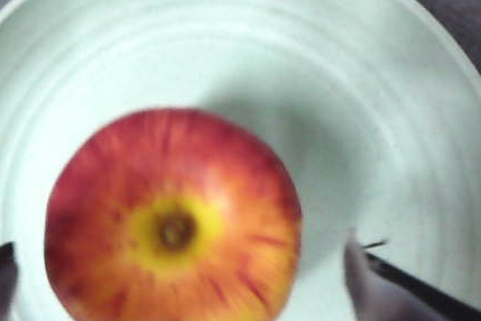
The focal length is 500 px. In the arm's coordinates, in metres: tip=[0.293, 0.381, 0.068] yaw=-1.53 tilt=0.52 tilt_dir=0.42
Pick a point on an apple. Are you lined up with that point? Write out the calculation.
Apple: at (172, 241)
Going straight down, the gripper lands at: (184, 256)
Offset right in the picture ≈ -0.001 m
Offset up in the picture ≈ 0.005 m
Picture right, in the arm's axes = (cos(yaw), sin(yaw)) = (cos(-1.53), sin(-1.53)) = (0.041, -0.999)
Picture up, in the arm's axes = (-sin(yaw), cos(yaw)) = (0.999, 0.041)
Move = offset right × picture right + offset up × picture up = -0.001 × (0.041, -0.999) + 0.005 × (0.999, 0.041) = (0.005, 0.001) m
Goal = tip + move = (0.293, 0.381) + (0.005, 0.001) = (0.298, 0.382) m
Length of the move = √(0.005² + 0.001²) = 0.005 m
Lined up (within 0.02 m)? 0.005 < 0.02, so yes
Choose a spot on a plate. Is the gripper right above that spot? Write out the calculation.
Plate: at (259, 26)
Going straight down, the gripper lands at: (184, 256)
Offset right in the picture ≈ 0.017 m
Offset up in the picture ≈ 0.077 m
Picture right, in the arm's axes = (cos(yaw), sin(yaw)) = (cos(-1.53), sin(-1.53)) = (0.041, -0.999)
Picture up, in the arm's axes = (-sin(yaw), cos(yaw)) = (0.999, 0.041)
Move = offset right × picture right + offset up × picture up = 0.017 × (0.041, -0.999) + 0.077 × (0.999, 0.041) = (0.078, -0.014) m
Goal = tip + move = (0.293, 0.381) + (0.078, -0.014) = (0.371, 0.367) m
Length of the move = √(0.078² + (-0.014)²) = 0.079 m
Lined up (within 0.02 m)? 0.079 ≥ 0.02, so no
